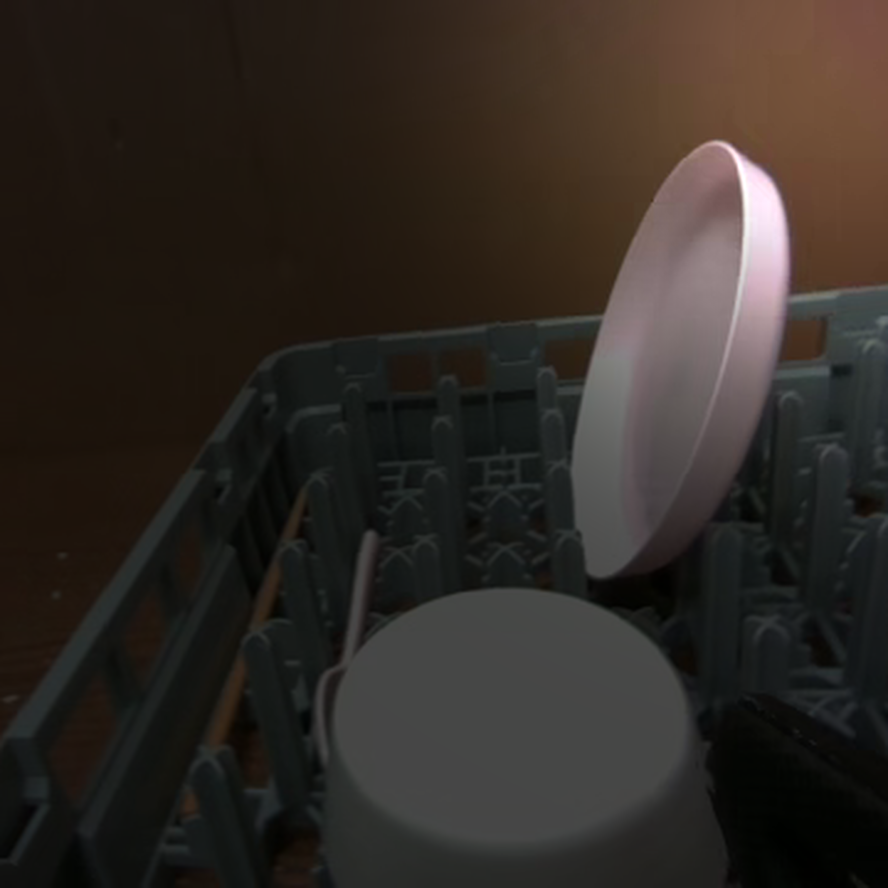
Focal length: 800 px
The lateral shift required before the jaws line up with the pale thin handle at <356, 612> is 8 mm right.
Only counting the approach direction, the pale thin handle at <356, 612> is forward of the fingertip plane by 220 mm.
